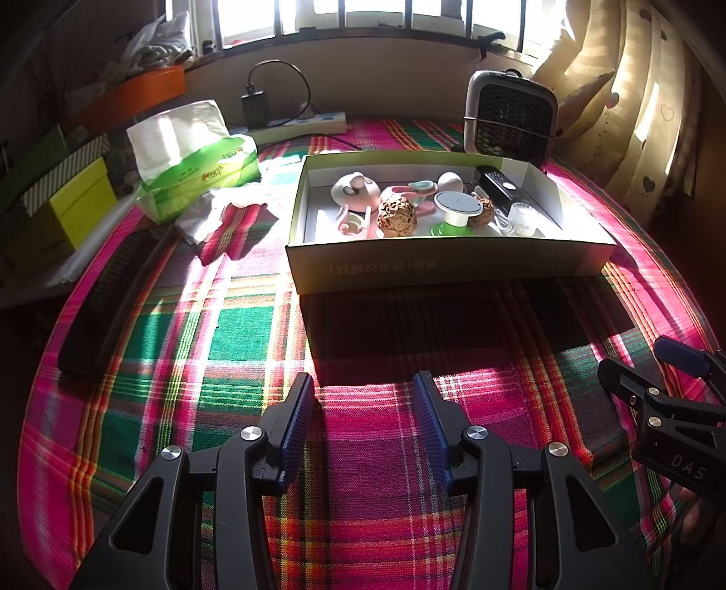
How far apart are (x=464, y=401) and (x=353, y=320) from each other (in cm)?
7.2

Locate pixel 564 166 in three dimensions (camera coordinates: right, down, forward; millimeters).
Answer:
(374, -264, 369)

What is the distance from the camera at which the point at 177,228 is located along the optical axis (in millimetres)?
216

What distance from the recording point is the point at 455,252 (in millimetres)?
145

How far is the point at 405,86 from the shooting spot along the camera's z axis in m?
0.46

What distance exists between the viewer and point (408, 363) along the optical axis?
0.445ft

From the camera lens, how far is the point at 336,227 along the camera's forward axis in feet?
0.57

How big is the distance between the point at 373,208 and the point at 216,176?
0.561 ft

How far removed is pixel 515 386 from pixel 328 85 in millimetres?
632

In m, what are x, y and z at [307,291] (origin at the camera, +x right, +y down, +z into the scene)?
(-0.032, -0.010, 0.160)

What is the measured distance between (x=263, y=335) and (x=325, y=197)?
146 millimetres

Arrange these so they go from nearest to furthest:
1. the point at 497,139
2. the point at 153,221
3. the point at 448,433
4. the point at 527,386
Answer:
the point at 448,433
the point at 527,386
the point at 153,221
the point at 497,139

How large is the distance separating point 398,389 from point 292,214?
0.11 m

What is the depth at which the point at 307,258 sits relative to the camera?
14.0cm

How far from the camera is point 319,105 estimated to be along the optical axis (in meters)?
0.49

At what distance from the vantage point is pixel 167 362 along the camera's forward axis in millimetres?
135

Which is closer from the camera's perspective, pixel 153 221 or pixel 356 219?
pixel 356 219

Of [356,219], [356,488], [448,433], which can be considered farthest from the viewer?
[356,219]

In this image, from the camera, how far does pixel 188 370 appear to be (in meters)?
0.13

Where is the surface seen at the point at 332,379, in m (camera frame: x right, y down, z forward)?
(-0.014, 0.034, 0.131)

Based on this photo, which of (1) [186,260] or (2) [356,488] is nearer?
(2) [356,488]

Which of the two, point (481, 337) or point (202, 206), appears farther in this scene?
point (202, 206)

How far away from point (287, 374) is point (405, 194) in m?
0.15
